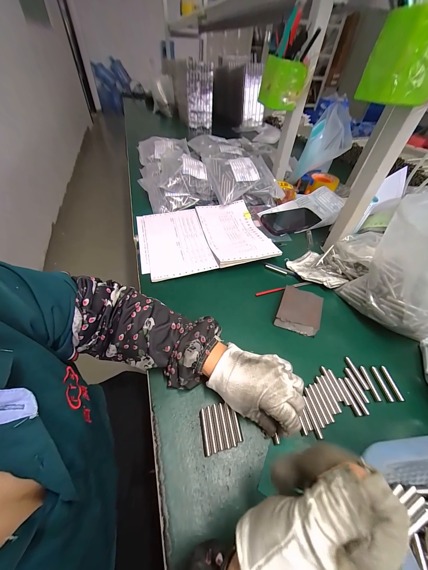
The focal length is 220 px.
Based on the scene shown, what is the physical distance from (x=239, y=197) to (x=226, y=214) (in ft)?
0.22

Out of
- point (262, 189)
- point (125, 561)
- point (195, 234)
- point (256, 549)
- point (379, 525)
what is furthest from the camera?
point (262, 189)

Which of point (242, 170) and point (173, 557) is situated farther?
point (242, 170)

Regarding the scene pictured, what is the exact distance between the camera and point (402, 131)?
33.3cm

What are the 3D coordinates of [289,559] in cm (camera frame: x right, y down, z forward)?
(4.0, 14.6, 11.4)

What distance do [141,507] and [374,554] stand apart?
1.238ft

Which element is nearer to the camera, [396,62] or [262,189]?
[396,62]

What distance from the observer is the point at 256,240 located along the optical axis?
0.52 meters

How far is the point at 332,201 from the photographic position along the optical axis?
2.164ft

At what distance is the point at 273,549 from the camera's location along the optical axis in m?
0.12

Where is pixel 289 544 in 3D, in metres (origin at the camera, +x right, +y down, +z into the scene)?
(0.040, 0.138, 0.114)

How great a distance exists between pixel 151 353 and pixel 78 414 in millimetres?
96

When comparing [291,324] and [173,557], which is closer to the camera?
[173,557]

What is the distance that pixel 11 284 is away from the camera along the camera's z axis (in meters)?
0.20

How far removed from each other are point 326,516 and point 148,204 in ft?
2.32

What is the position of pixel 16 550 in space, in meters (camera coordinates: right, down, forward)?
(-0.123, 0.166, 0.134)

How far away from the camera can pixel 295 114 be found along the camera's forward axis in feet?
1.78

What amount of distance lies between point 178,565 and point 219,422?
116 mm

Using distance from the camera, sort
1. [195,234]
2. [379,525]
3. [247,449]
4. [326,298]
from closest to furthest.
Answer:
[379,525] < [247,449] < [326,298] < [195,234]

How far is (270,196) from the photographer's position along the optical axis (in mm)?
639

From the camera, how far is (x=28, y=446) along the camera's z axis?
160 millimetres

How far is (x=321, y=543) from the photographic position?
0.11 m

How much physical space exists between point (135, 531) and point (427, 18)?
0.75 metres
